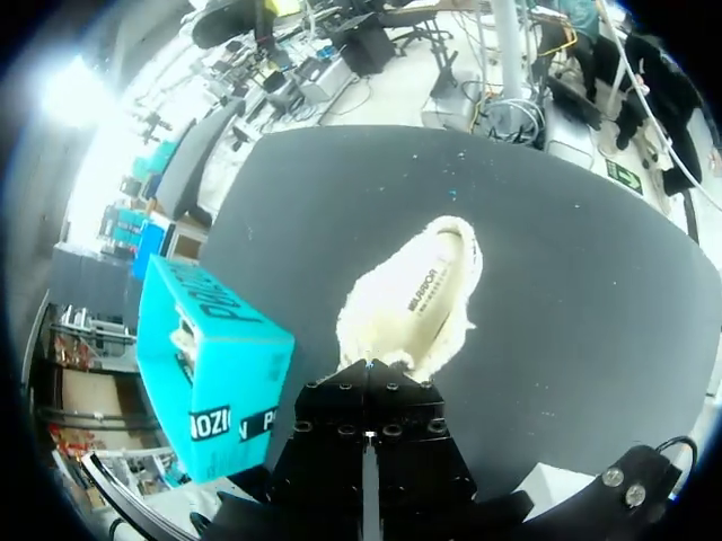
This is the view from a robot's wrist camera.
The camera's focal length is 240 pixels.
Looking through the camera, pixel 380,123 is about 1317mm away.
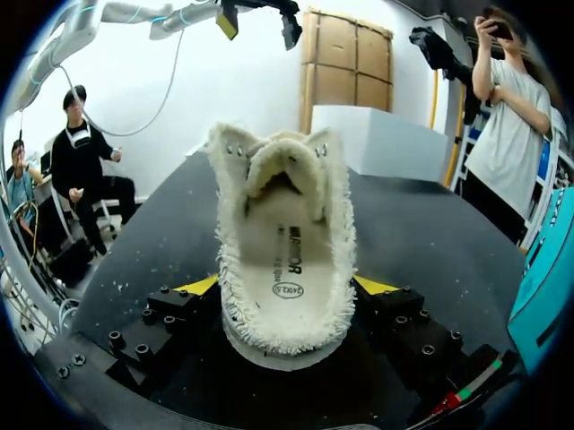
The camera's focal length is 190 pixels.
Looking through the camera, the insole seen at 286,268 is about 116mm away.
